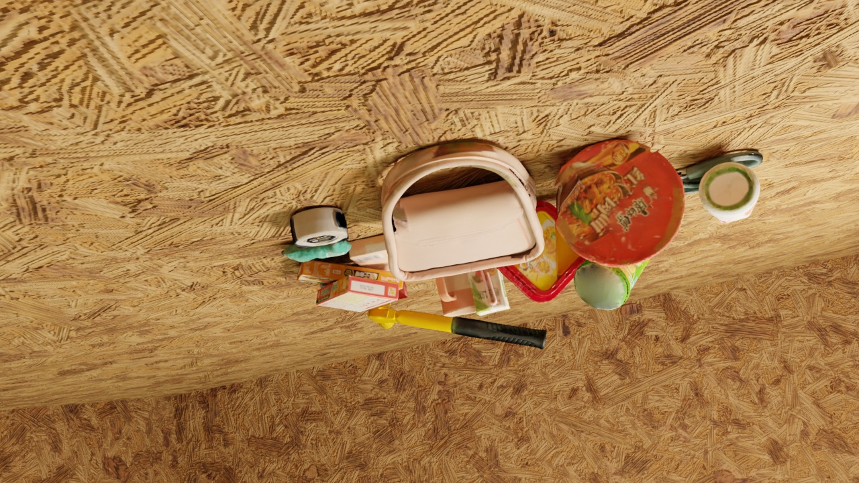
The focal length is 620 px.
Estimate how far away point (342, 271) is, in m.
0.930
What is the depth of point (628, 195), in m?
0.655
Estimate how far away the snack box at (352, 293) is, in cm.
92.6
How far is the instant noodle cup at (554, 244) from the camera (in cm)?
88.3
